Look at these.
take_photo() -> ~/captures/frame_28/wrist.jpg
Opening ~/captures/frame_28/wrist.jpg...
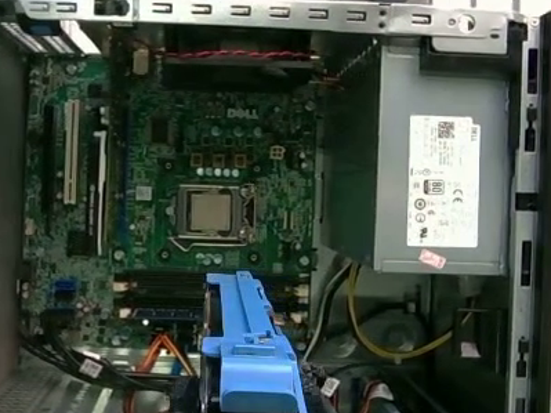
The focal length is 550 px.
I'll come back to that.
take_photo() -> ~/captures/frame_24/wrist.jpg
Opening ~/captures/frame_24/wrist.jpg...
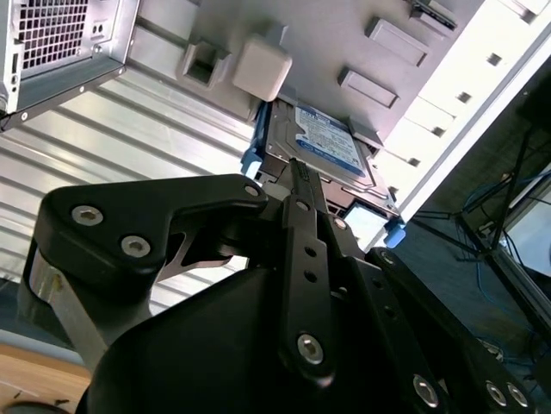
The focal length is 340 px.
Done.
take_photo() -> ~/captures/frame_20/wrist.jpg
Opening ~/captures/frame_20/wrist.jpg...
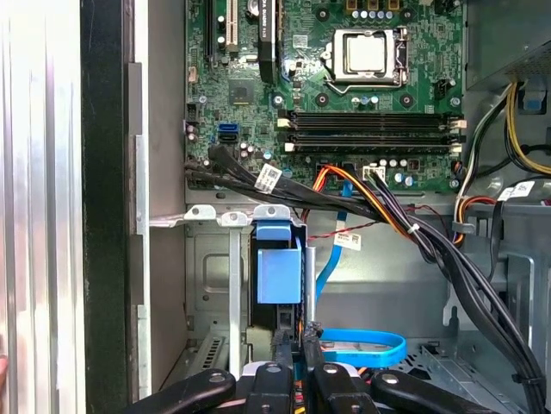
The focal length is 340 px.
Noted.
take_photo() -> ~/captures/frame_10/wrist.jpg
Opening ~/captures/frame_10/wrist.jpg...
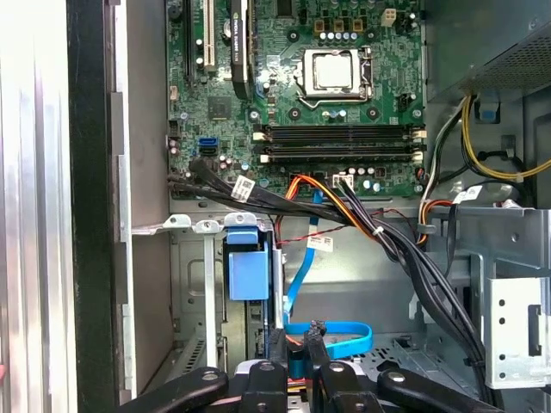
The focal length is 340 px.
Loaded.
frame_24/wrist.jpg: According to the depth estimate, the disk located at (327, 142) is 27 centimetres from the camera.
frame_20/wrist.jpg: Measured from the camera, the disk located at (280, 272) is 16 centimetres away.
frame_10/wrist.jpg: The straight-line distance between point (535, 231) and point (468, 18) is 18 centimetres.
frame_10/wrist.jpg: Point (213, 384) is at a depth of 10 centimetres.
